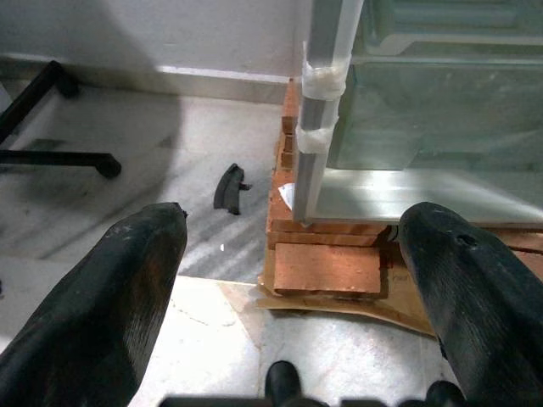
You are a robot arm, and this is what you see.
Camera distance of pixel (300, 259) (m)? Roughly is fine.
0.67
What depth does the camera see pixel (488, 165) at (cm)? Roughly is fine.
52
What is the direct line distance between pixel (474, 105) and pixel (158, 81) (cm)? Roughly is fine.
76
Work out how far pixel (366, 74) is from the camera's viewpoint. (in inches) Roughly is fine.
14
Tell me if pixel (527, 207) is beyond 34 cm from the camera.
yes
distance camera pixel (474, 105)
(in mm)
411
